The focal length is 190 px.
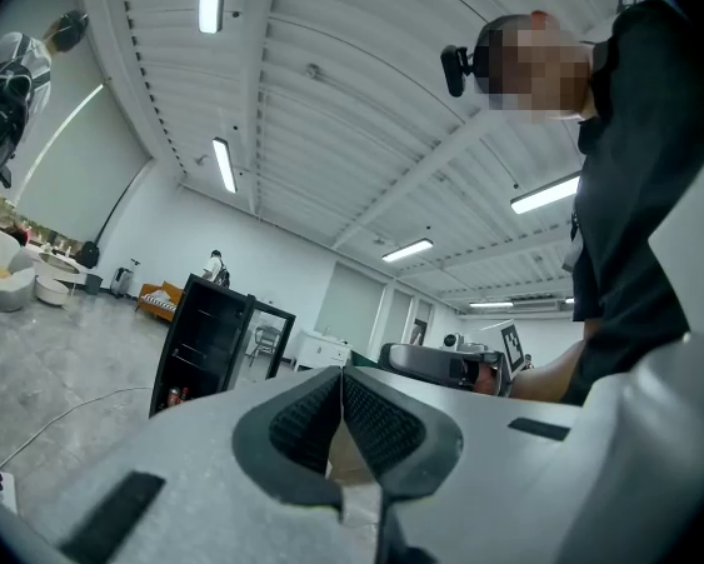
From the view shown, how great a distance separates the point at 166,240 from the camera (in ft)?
9.076

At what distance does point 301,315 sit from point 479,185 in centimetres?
365.6

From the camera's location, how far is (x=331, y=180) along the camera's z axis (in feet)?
7.784

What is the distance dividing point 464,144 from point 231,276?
4036mm

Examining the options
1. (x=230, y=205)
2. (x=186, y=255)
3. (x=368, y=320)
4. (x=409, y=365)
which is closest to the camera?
(x=409, y=365)

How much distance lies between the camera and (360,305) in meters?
4.521

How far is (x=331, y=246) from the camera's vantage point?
13.338ft

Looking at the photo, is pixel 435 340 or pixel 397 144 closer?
pixel 397 144

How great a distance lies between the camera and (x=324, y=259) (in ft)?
13.743

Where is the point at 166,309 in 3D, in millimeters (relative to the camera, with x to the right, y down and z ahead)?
(-2983, 483, 2266)

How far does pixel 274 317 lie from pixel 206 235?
11.224 feet

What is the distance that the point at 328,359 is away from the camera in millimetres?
3559

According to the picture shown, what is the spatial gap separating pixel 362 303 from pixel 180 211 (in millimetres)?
4589

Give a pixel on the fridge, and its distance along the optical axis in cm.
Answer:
(209, 343), 96.3 cm

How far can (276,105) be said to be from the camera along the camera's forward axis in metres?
1.391

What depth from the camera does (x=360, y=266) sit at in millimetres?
4592

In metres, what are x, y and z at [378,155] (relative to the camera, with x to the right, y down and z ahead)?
(0.301, -1.365, 1.807)

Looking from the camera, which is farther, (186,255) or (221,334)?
(186,255)
